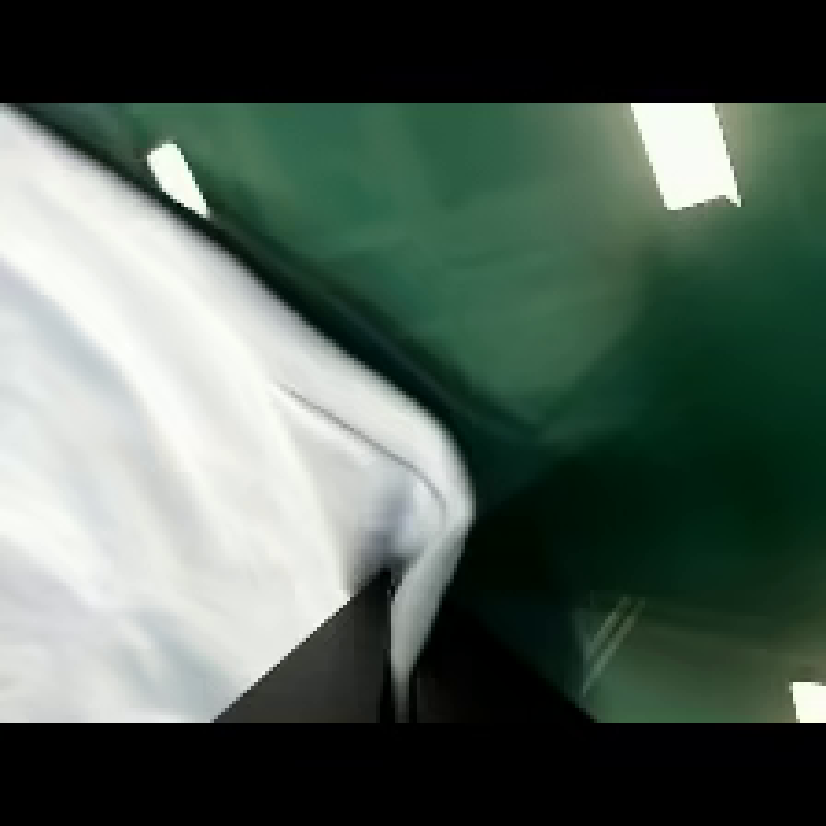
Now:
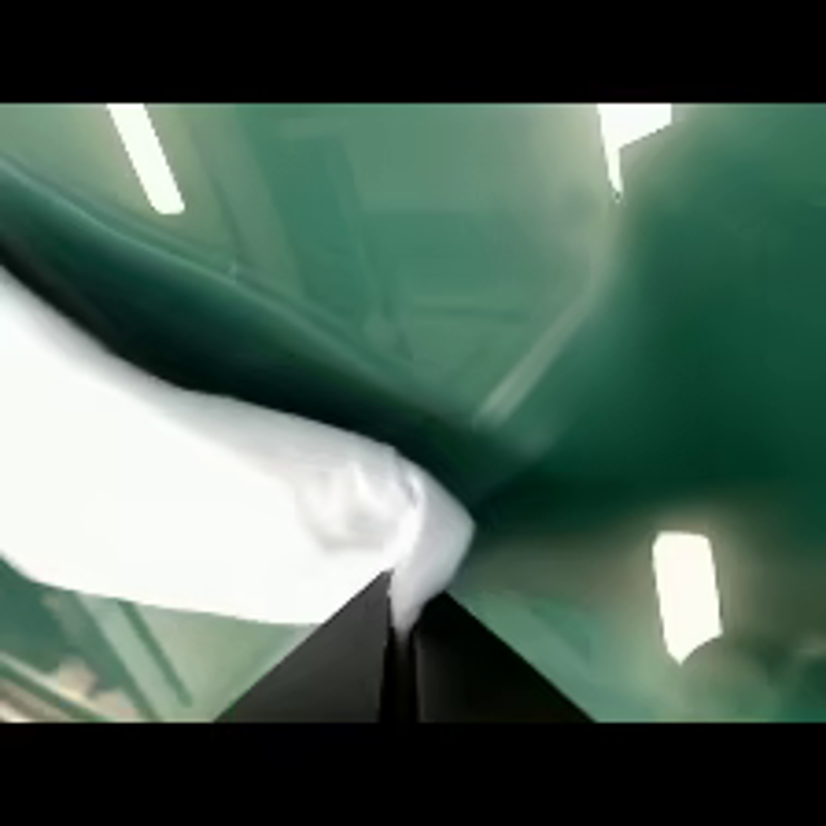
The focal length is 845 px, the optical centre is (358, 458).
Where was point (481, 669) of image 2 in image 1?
on the gripper
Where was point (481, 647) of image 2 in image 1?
on the gripper
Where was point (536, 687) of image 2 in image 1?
on the gripper
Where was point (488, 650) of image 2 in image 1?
on the gripper
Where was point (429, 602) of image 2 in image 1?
on the gripper
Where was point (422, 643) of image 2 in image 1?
on the gripper
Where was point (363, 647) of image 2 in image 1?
on the gripper
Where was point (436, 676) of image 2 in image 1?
on the gripper
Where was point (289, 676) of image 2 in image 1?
on the gripper
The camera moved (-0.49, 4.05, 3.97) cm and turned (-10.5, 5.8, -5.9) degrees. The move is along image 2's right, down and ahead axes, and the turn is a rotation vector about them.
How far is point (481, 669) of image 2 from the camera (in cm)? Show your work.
Same point in image 1: it moves with the camera, so can't triangulate
Depth by eye ~ 12.0 cm
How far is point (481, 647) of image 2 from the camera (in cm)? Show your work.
Same point in image 1: it moves with the camera, so can't triangulate
Depth by eye ~ 12.7 cm
